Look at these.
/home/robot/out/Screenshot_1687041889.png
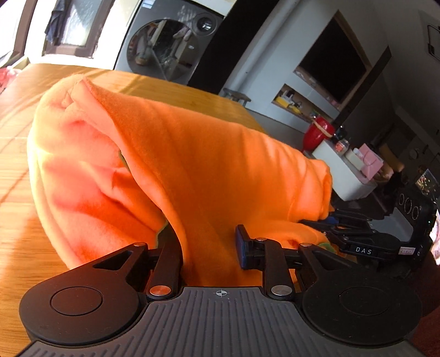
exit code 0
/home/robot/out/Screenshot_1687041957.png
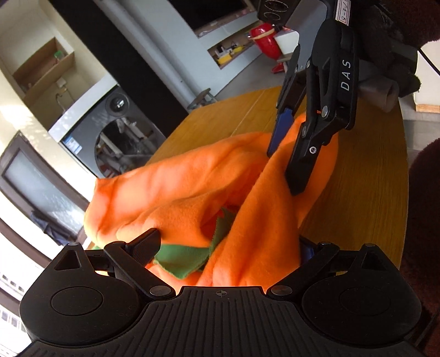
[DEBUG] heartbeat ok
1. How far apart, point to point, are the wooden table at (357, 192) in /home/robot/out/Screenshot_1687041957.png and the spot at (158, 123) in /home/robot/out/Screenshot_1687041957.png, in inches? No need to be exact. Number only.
64
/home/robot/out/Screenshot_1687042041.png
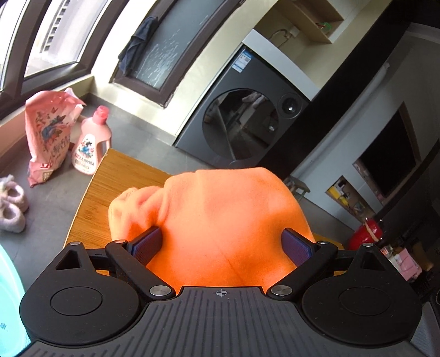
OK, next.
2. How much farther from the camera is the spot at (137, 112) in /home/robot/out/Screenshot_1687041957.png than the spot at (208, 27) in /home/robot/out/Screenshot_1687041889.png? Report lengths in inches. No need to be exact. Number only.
10
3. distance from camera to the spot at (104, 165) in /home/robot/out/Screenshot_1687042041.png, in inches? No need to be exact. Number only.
8
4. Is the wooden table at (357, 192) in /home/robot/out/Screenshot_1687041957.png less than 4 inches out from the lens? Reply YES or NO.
NO
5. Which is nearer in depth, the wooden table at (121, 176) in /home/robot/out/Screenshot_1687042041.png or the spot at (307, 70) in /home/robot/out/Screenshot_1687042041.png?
wooden table at (121, 176) in /home/robot/out/Screenshot_1687042041.png
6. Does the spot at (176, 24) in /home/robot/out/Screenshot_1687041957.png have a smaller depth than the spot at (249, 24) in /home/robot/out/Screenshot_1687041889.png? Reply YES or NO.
NO
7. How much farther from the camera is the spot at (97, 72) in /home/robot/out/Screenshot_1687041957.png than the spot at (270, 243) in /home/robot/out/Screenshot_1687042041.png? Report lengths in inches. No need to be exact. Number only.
49
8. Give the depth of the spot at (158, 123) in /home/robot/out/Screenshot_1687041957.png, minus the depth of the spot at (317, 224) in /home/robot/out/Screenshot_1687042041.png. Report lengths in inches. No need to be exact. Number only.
-20
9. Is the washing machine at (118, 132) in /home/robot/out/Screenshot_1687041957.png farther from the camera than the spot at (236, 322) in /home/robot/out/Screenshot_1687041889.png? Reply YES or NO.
YES
